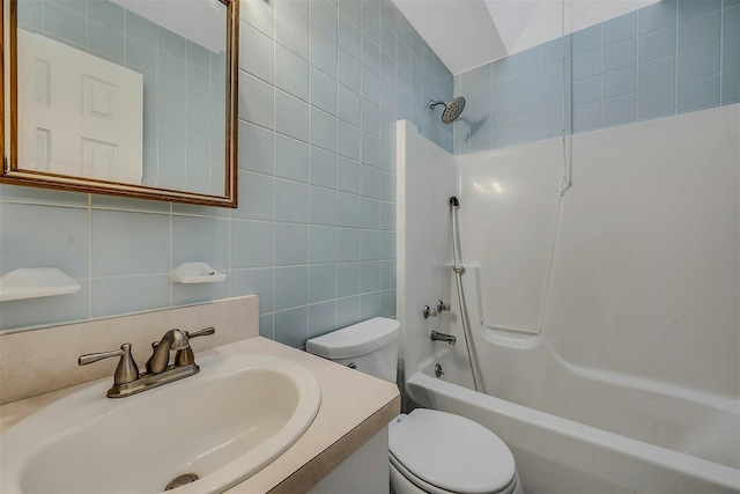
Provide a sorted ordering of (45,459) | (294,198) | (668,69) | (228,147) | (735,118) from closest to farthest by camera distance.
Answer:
1. (45,459)
2. (228,147)
3. (294,198)
4. (735,118)
5. (668,69)

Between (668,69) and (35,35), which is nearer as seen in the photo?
(35,35)

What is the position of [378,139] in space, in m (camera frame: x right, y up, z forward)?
(0.04, 0.50, 1.38)

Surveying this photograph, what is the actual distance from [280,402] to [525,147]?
181 centimetres

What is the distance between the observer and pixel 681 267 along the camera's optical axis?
4.50ft

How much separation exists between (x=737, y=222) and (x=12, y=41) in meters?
2.33

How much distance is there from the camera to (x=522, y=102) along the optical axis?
1.91m

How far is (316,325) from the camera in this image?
3.56 ft

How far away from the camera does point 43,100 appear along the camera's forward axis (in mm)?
543

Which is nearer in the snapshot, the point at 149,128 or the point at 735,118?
the point at 149,128

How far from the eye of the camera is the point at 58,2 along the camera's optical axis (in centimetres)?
57

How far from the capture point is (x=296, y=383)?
61 cm

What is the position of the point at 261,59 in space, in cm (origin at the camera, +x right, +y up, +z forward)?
(-33, 57, 90)

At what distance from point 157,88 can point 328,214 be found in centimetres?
60

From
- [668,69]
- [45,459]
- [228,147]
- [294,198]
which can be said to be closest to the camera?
[45,459]

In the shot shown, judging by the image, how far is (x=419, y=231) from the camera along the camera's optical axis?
1606 mm

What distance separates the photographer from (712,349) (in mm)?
1308

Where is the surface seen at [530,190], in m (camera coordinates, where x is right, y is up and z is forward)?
(0.93, 0.33, 1.74)

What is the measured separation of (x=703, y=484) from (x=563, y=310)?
2.78ft

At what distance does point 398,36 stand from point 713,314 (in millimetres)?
1943

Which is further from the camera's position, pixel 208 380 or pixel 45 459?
pixel 208 380

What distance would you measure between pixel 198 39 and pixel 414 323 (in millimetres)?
1393

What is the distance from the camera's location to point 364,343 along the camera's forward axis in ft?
3.42
